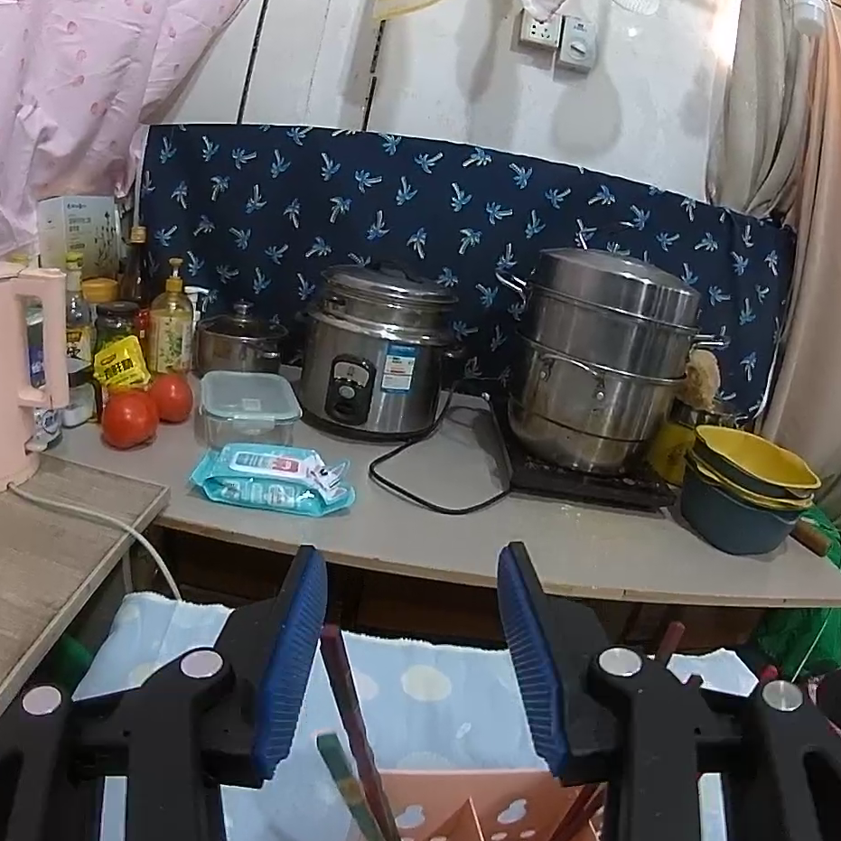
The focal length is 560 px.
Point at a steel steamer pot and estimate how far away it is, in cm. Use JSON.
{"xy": [603, 359], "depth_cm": 77.1}
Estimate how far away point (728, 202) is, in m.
1.078
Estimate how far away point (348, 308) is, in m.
0.861
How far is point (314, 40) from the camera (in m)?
1.034
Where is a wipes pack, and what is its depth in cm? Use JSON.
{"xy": [269, 477], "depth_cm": 66.2}
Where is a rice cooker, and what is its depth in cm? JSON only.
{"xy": [378, 364], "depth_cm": 85.9}
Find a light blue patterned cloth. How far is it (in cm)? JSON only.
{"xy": [427, 685], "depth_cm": 46.4}
